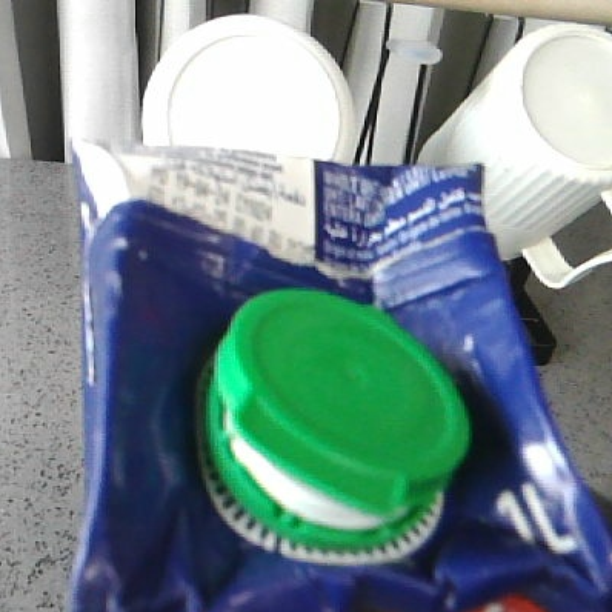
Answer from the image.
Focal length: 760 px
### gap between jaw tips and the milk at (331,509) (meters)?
~0.038 m

